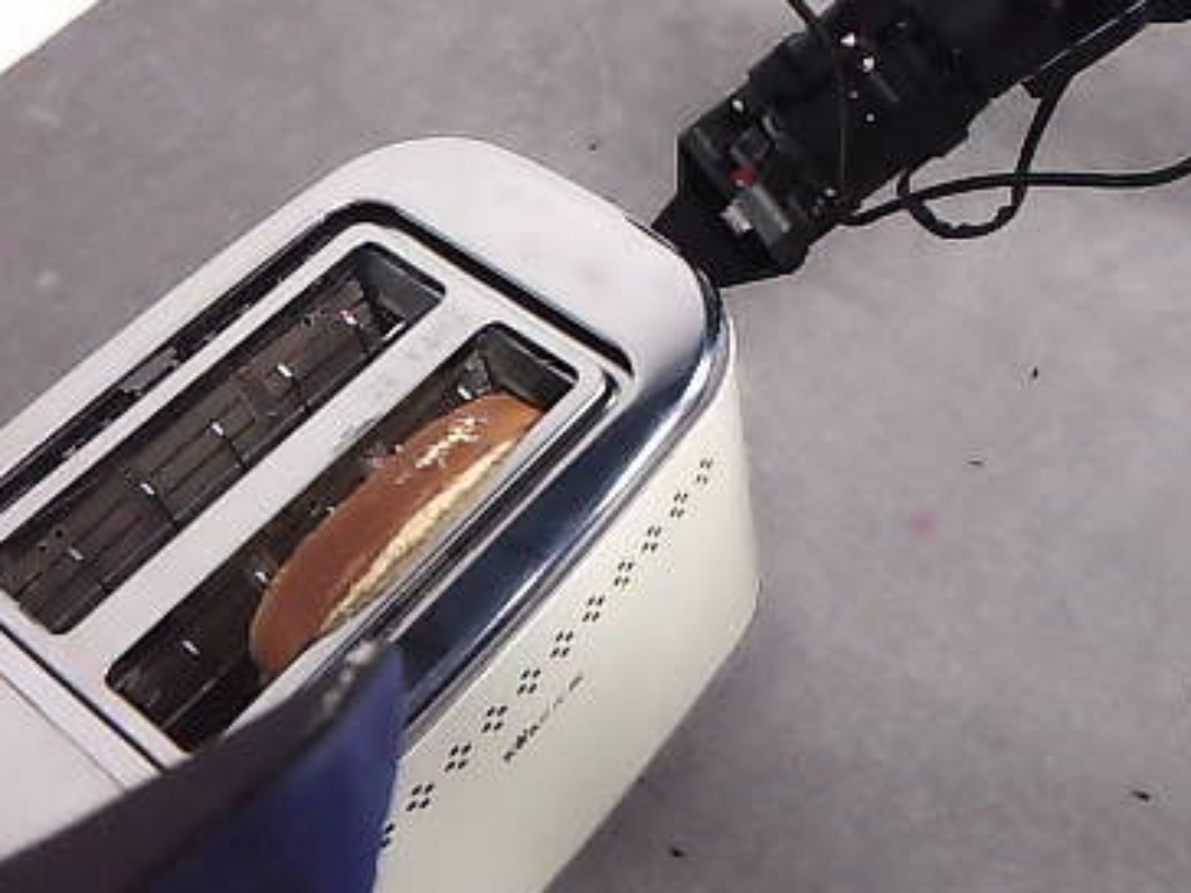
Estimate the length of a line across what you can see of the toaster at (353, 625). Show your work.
True size ≈ 21.4 cm
Edge pixels: (89, 361), (575, 847)
Size in the image = √((575 - 89)² + (847 - 361)²) = 687 px
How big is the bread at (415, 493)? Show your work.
True size ≈ 9.9 cm
Edge pixels: (253, 656), (512, 397)
Size in the image = √((512 - 253)² + (656 - 397)²) = 366 px
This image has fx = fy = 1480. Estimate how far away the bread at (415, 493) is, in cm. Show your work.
Distance = focal length · true size / size in the image = 1480 · 9.9 / 366 = 40.0 cm
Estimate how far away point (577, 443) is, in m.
0.411
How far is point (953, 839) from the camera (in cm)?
52.2
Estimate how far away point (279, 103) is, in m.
0.743
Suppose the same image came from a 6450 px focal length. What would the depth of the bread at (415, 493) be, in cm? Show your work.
Distance = focal length · true size / size in the image = 6450 · 9.9 / 366 = 174.5 cm
